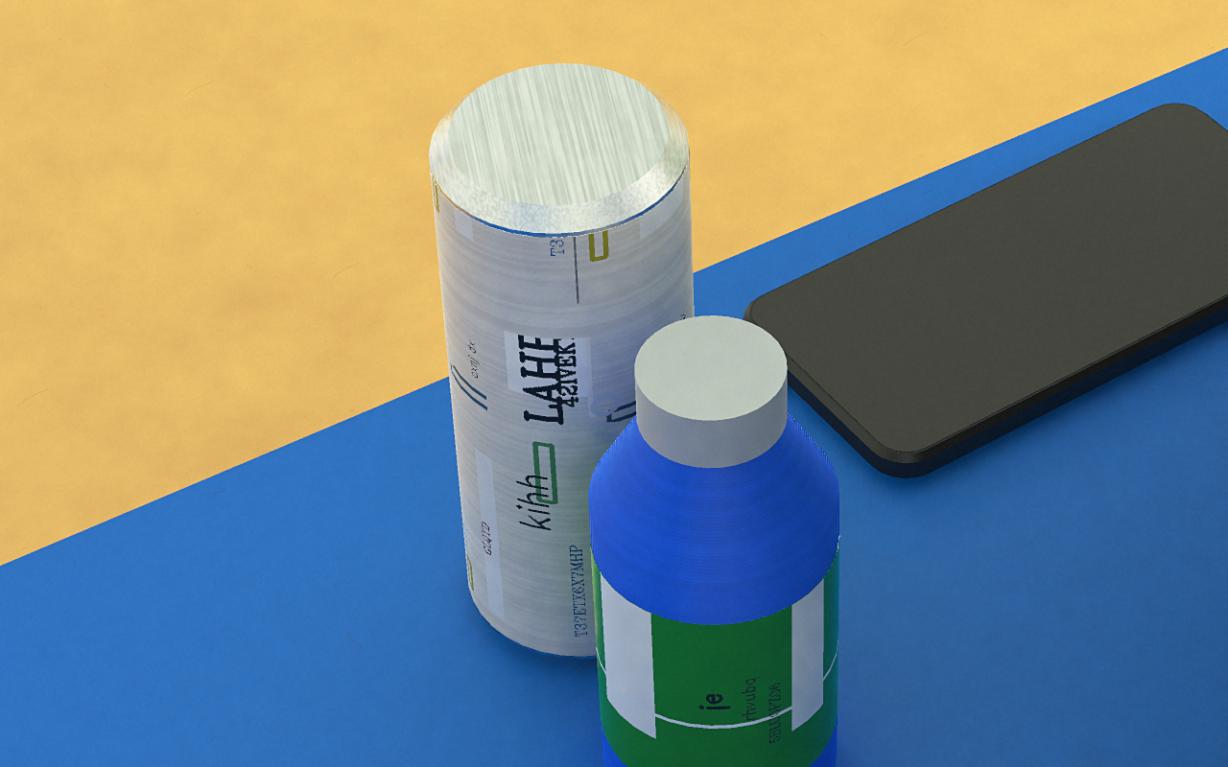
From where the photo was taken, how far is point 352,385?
1.788 meters

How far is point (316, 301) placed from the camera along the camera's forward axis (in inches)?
72.20

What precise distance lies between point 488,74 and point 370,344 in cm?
21.9

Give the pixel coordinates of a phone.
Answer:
(1014, 294)

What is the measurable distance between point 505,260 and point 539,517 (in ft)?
0.239

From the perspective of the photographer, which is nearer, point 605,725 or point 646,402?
point 646,402

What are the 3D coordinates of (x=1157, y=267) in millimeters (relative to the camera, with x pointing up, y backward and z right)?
(28, -886, 133)

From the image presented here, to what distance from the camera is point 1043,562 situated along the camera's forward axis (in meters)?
0.827

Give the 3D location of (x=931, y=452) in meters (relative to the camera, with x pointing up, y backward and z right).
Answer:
(-0.016, -0.844, 0.074)

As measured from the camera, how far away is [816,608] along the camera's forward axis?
735 mm

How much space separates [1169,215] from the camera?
0.900m

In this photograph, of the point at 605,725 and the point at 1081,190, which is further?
the point at 1081,190

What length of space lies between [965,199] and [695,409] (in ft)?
0.735

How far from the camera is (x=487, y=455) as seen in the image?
2.531 ft

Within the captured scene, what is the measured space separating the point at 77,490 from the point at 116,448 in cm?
3.3

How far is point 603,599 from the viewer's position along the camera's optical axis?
0.739m

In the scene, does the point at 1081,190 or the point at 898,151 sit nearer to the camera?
the point at 1081,190

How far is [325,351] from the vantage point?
1807 millimetres
